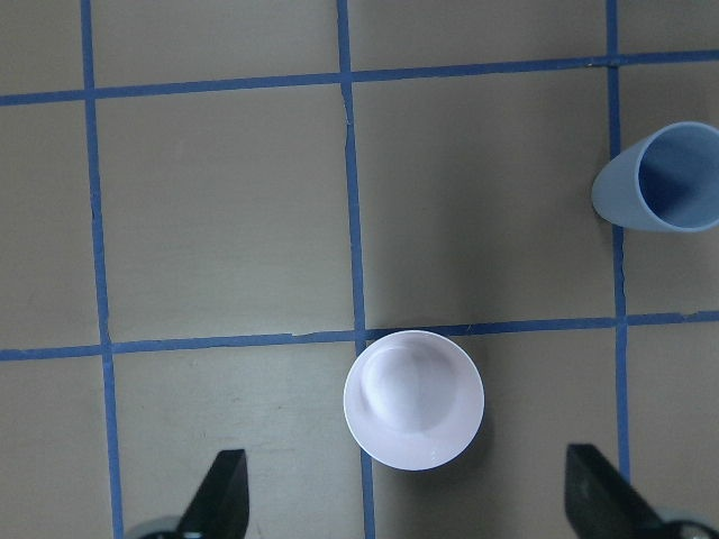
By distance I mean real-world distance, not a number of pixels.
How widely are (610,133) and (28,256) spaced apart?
0.557 m

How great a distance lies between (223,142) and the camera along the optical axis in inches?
19.14

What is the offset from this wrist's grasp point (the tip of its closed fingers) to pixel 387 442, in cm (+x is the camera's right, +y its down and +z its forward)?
(1.0, 9.6, 30.7)

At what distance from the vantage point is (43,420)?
0.499 m

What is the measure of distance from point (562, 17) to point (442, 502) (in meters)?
0.463

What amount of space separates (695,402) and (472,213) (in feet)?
0.893

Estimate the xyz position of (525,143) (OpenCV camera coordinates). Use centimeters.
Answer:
(15.0, -11.8, 47.9)

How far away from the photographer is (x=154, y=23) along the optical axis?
0.484m

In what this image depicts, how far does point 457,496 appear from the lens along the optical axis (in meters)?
0.491

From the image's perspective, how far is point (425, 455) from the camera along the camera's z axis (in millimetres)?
459

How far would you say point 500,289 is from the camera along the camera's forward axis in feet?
1.587

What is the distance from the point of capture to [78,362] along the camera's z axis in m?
0.496

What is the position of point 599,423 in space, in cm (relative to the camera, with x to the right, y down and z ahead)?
(22.1, 14.2, 48.5)

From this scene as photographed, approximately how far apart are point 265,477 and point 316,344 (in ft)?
0.449

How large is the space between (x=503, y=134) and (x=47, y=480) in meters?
0.544

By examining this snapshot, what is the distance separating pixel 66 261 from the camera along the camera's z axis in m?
0.494

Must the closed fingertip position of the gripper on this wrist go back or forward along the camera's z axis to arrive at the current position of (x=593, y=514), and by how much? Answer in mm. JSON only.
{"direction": "back", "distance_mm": 32}

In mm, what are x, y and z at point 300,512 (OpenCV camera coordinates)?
(-59, 229, 496)

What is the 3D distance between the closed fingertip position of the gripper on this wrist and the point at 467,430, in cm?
30.9

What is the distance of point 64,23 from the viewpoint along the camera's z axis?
0.486 metres

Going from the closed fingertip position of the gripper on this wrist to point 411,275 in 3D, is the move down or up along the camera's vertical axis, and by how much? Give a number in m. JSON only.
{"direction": "up", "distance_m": 0.054}

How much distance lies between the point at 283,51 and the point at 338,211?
157mm
